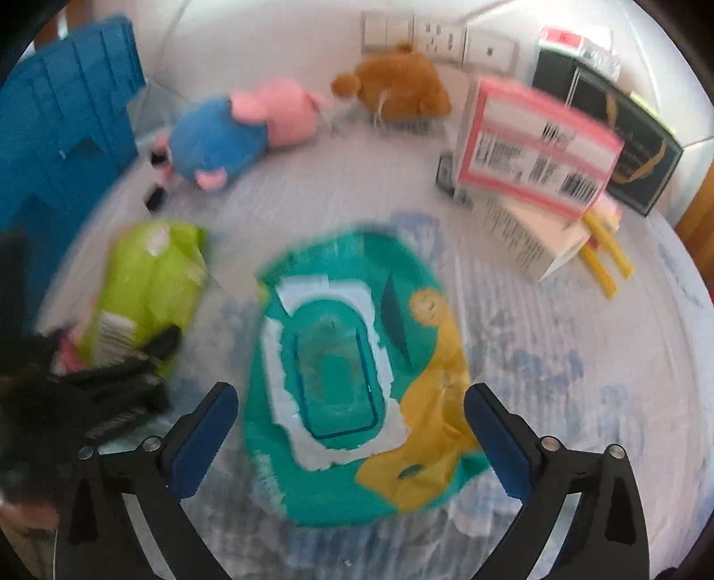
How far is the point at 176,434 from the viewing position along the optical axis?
67 millimetres

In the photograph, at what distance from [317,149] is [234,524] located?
351mm

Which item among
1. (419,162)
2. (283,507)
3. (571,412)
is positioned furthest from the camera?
(419,162)

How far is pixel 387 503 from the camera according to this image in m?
0.11

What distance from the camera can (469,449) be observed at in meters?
0.12

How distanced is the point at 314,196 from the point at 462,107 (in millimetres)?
375

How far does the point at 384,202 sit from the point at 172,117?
62.8 centimetres

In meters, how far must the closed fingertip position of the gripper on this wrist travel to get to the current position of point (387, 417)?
0.03

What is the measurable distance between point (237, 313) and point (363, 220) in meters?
0.12

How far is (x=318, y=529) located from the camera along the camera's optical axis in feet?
0.35

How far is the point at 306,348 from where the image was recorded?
5.77 inches

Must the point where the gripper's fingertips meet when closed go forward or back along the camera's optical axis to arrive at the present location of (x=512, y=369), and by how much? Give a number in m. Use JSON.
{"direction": "forward", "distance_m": 0.020}

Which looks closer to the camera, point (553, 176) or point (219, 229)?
point (553, 176)

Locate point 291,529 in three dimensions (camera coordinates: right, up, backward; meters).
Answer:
(-0.032, -0.118, -0.105)

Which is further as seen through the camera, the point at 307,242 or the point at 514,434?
the point at 307,242

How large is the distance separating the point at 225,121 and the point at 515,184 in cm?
27.0

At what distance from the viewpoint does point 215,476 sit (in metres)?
0.12

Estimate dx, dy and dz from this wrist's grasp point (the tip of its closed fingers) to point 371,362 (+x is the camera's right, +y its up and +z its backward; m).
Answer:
(0.009, 0.005, -0.014)

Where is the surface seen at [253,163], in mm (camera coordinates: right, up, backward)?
(-113, 161, -274)

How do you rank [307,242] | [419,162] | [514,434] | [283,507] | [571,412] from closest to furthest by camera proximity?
[514,434] < [283,507] < [571,412] < [307,242] < [419,162]

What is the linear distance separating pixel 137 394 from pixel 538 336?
0.823ft

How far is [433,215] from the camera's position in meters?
0.22

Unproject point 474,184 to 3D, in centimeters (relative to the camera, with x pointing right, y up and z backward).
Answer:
(9.7, 9.3, -18.8)

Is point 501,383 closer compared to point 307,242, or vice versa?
point 501,383

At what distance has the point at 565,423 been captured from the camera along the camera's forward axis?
0.13 m

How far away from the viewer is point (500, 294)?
7.01 inches

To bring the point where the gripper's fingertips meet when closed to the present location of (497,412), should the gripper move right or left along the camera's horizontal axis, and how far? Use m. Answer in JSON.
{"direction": "right", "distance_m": 0.050}
